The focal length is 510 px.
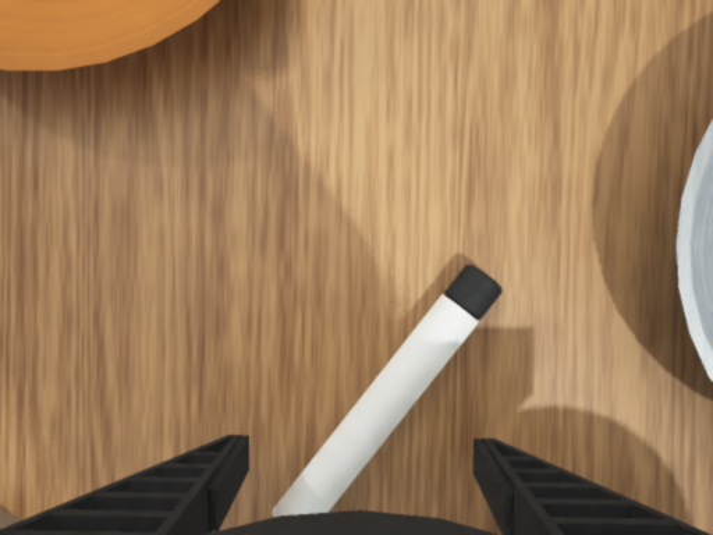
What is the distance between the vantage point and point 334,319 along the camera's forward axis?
0.15 metres

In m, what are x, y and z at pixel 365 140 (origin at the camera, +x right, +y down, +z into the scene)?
(0.003, -0.038, 0.150)

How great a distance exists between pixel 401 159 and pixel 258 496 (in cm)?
11.0

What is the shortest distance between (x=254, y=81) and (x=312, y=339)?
79 mm

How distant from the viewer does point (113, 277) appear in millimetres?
153

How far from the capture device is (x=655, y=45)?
5.79 inches

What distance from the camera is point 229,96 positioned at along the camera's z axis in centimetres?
15.1

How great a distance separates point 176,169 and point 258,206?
1.07 inches

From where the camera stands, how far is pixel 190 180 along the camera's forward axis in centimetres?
15.2

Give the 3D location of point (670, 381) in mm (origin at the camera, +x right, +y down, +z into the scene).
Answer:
(92, 33, 149)

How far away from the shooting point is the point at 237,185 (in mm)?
152

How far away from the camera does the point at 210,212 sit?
0.15 meters

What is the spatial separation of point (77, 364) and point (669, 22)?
0.20 meters

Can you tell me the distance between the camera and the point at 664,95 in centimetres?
14.7

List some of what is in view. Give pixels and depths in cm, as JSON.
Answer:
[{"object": "marker", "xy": [392, 393], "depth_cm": 13.9}]
